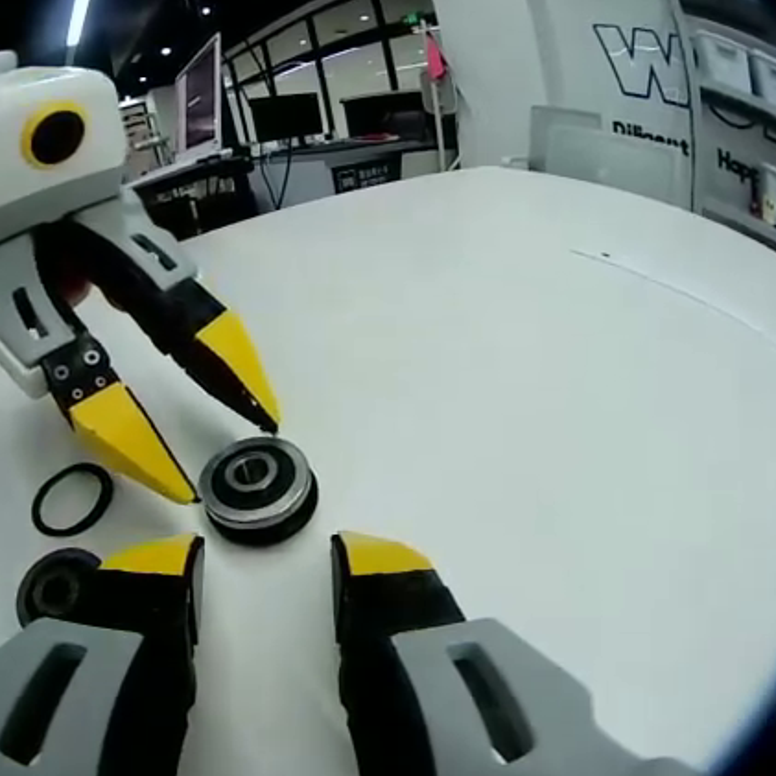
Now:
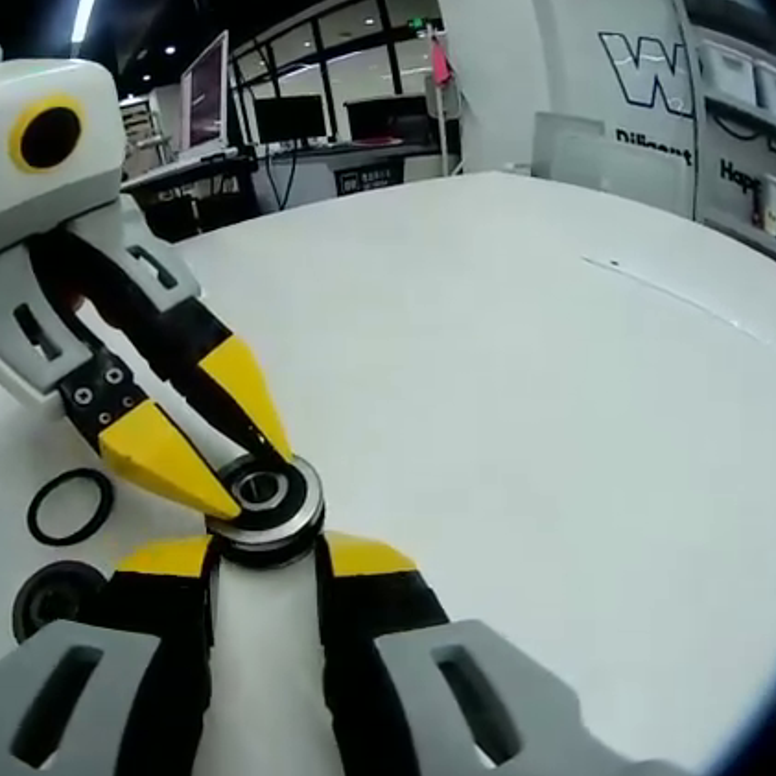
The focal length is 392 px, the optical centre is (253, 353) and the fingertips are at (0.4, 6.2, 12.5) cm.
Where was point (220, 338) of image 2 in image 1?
[216, 312]
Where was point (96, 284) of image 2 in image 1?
[101, 268]
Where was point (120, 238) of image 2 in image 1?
[123, 227]
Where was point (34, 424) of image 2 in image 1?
[38, 420]
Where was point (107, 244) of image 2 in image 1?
[111, 232]
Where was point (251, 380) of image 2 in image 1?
[244, 351]
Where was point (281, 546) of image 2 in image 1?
[271, 524]
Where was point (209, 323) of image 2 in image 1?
[206, 301]
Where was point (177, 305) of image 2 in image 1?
[177, 284]
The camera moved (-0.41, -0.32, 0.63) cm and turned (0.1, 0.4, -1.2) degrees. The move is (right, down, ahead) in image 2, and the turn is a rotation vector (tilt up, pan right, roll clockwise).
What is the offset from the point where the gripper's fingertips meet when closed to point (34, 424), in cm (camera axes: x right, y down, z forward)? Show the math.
In image 1: (38, 420)
Lens distortion: too large to triangulate
Depth by eye ≈ 22.0 cm
Right of the camera ≈ -14.0 cm
Down from the camera ≈ 4.6 cm
From the fingertips = (right, down, depth) - fingertips = (-14.0, 4.6, 22.0) - (0.4, 6.2, 12.5) = (-14.4, -1.6, 9.5) cm
Between the fingers? no
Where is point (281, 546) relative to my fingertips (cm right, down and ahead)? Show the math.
In image 1: (271, 524)
Lens distortion: too large to triangulate
Depth by eye ≈ 11.3 cm
Right of the camera ≈ 0.9 cm
Down from the camera ≈ 6.1 cm
From the fingertips = (right, down, depth) - fingertips = (0.9, 6.1, 11.3) - (0.4, 6.2, 12.5) = (0.5, -0.1, -1.2) cm
Between the fingers? yes
